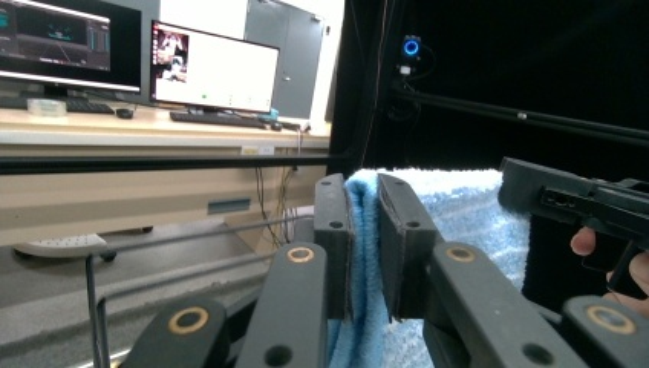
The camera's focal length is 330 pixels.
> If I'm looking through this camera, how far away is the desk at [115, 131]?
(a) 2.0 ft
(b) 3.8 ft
(b) 3.8 ft
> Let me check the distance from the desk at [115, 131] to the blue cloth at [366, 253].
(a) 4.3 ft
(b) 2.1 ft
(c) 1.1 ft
(a) 4.3 ft
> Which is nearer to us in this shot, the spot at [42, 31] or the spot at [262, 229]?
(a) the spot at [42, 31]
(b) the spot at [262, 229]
(a) the spot at [42, 31]
